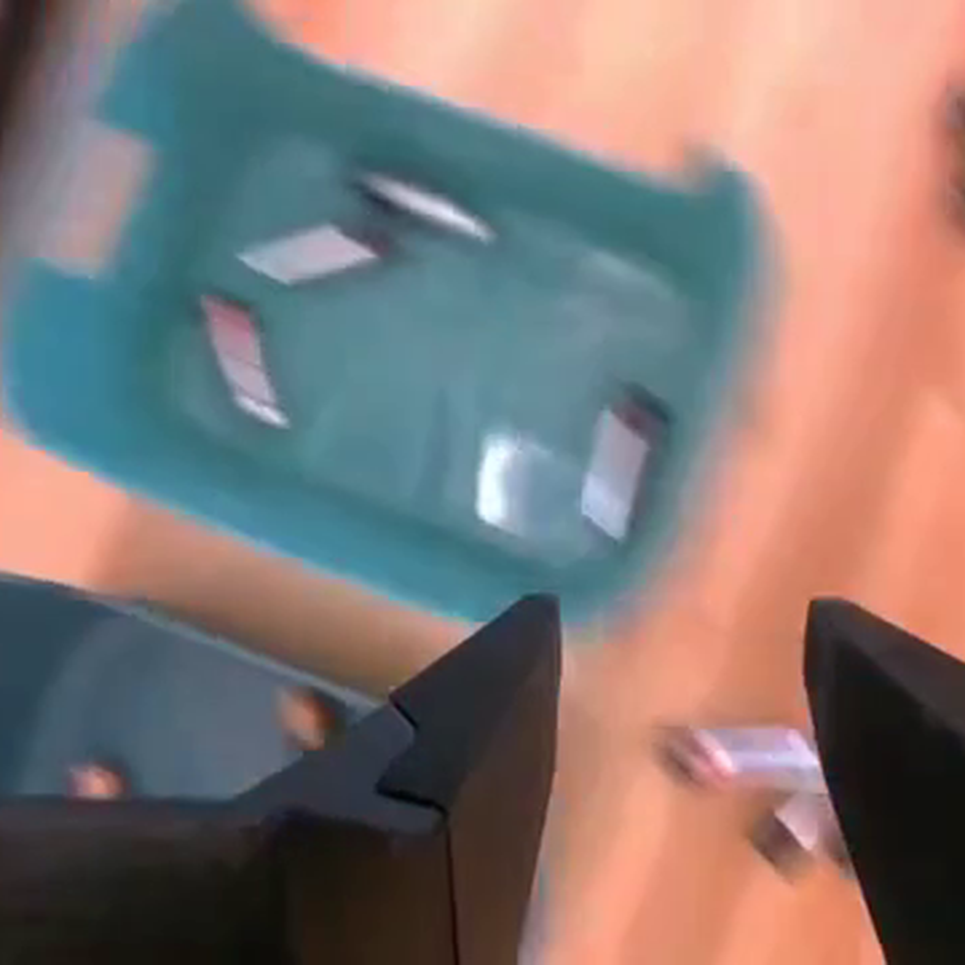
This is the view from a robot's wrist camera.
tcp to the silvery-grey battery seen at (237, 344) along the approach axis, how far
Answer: Roughly 20.8 centimeters.
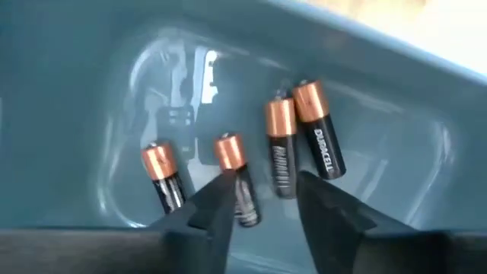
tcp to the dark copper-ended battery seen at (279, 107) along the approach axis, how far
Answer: Roughly 1.0 centimeters.
